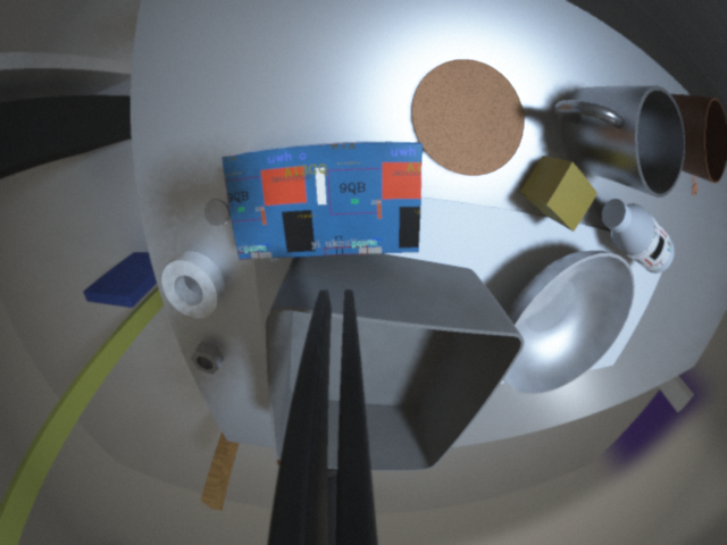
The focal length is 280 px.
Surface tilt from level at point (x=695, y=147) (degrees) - 90 degrees
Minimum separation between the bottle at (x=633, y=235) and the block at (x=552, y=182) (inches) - 1.9 inches
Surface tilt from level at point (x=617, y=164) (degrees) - 90 degrees
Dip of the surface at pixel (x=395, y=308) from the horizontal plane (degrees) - 90 degrees
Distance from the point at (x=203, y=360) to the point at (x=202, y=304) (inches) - 3.7 inches
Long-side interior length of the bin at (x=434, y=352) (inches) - 7.5 inches
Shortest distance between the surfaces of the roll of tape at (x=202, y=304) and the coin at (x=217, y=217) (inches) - 1.3 inches
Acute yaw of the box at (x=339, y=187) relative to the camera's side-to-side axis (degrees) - 2 degrees
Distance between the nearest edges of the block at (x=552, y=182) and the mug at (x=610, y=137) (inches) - 0.7 inches
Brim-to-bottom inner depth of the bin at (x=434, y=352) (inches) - 3.5 inches
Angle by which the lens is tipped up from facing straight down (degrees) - 27 degrees
